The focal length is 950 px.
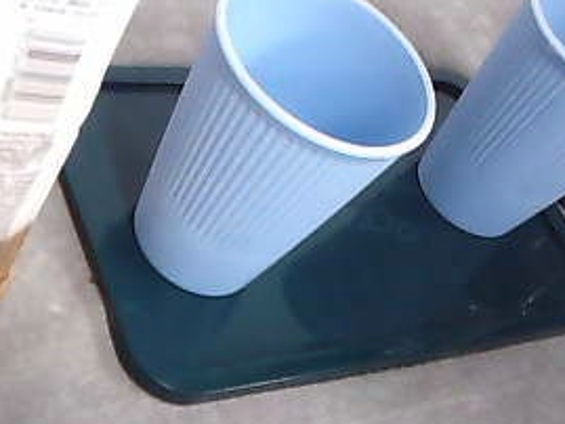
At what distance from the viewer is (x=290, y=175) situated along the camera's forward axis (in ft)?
1.035

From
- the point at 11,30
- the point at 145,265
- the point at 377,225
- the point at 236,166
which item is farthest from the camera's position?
the point at 377,225

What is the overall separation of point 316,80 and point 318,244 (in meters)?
0.086

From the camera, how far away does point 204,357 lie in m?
0.362

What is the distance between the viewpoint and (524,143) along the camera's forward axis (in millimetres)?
433

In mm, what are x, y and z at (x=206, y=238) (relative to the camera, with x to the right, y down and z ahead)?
(-28, 10, 351)

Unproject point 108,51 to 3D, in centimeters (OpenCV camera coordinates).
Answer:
(-4.5, -4.2, 24.4)

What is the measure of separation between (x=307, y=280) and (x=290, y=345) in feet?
0.121

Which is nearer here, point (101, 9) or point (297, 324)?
point (101, 9)

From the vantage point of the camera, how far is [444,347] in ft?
1.390

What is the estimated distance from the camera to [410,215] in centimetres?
47.0

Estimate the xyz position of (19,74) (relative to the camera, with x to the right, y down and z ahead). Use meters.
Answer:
(-0.064, -0.034, 0.229)

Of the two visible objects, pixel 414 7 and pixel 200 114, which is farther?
pixel 414 7

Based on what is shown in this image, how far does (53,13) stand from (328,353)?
216mm

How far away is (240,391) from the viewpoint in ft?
1.181

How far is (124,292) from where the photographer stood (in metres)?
0.362

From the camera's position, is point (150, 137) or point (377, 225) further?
point (377, 225)

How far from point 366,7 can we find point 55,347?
0.168 m

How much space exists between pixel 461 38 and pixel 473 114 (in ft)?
0.508

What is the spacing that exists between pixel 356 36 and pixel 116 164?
114 mm

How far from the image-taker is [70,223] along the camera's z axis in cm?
37.7

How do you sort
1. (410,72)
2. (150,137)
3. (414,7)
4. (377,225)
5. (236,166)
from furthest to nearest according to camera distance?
(414,7)
(377,225)
(150,137)
(410,72)
(236,166)

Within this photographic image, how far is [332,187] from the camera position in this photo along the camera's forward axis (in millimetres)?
324
